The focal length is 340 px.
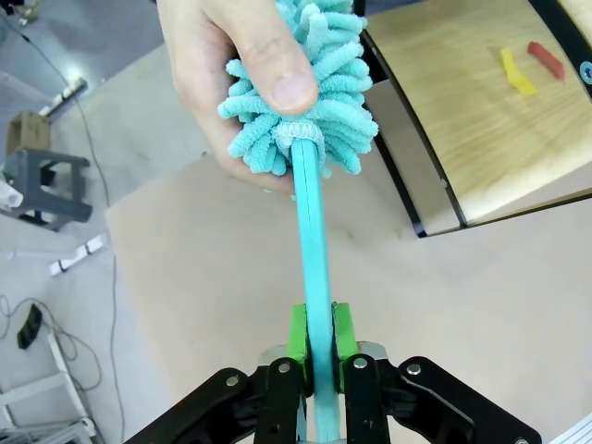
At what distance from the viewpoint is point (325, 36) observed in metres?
0.12

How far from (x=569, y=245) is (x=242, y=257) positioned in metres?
0.45

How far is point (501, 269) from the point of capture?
0.37 meters

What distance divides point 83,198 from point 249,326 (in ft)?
4.97

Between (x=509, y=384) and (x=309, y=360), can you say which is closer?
(x=309, y=360)

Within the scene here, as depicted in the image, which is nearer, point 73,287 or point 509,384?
point 509,384

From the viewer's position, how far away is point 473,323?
373mm

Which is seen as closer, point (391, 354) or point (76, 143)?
point (391, 354)

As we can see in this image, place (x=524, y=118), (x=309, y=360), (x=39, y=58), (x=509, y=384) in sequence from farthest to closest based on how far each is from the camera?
(x=39, y=58)
(x=509, y=384)
(x=524, y=118)
(x=309, y=360)

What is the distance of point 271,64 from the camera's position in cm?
10.6

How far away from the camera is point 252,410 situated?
97 millimetres

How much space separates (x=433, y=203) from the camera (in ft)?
1.28

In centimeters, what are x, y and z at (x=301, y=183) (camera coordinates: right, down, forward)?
(0.0, -1.7, 12.7)

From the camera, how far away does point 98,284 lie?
140.0 centimetres

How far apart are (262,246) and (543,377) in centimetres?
43.8

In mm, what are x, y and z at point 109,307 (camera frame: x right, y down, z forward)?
(-898, 377, 1384)

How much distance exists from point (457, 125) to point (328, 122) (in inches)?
6.06

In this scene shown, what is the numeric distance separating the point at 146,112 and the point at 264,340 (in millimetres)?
1463

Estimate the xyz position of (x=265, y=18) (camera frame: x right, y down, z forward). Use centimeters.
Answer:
(-1.3, -7.7, 10.7)

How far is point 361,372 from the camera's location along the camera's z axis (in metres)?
0.10

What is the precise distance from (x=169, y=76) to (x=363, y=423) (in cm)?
173.8

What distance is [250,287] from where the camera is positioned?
0.41 m

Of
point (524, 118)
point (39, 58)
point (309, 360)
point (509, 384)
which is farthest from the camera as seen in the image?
point (39, 58)
